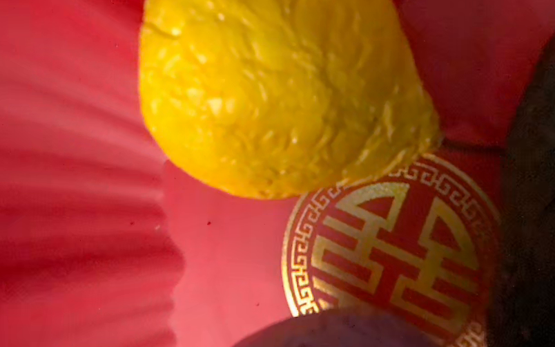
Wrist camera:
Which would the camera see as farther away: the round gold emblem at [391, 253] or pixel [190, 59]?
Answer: The round gold emblem at [391, 253].
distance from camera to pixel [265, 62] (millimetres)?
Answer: 72 mm.
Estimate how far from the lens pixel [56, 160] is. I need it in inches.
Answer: 5.1 in.
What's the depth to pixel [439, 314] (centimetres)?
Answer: 11.4 cm.
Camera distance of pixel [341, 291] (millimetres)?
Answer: 124 mm.
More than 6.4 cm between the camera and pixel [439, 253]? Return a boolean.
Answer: True
